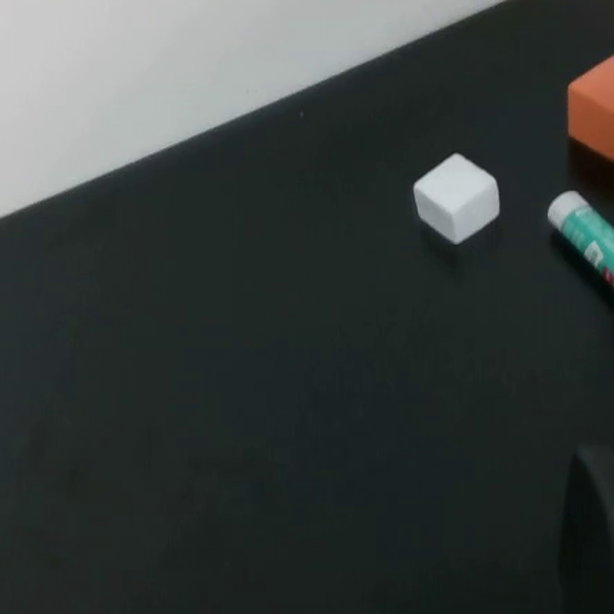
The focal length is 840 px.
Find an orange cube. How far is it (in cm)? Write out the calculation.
Position in the image: (596, 94)
Edges: (598, 65), (598, 152)
Span in pixels = 152 - 65 = 87 px
True span ~ 5.1 cm
Distance from the camera = focal length * true span / span in pixels = 840 * 5.1 / 87 = 49.2 cm
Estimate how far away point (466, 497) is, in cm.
38.0
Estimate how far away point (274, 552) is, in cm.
38.5
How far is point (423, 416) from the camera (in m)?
0.41
